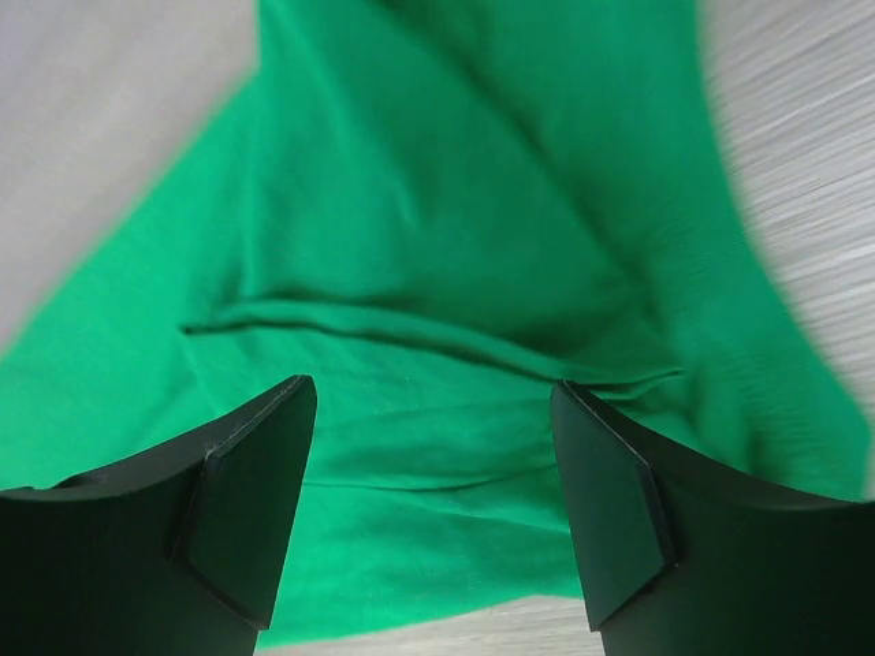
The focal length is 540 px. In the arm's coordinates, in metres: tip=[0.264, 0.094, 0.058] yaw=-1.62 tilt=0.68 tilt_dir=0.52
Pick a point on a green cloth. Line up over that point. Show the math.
Green cloth: pixel (457, 205)
Where the gripper would land: (479, 345)
Offset right in the image: about -0.008 m
Offset up in the image: about 0.048 m
Image right, in the arm's axes = (cos(yaw), sin(yaw)) = (cos(-1.62), sin(-1.62)) = (-0.049, -0.999)
Image up, in the arm's axes = (-sin(yaw), cos(yaw)) = (0.999, -0.049)
Move = offset right * image right + offset up * image up = -0.008 * (-0.049, -0.999) + 0.048 * (0.999, -0.049) = (0.048, 0.006) m
New position = tip + move = (0.264, 0.094) + (0.048, 0.006) = (0.312, 0.100) m
Length of the move = sqrt(0.048^2 + 0.006^2) = 0.048 m
Lined up to begin with (within 0.02 m)? 0.048 >= 0.02, so no
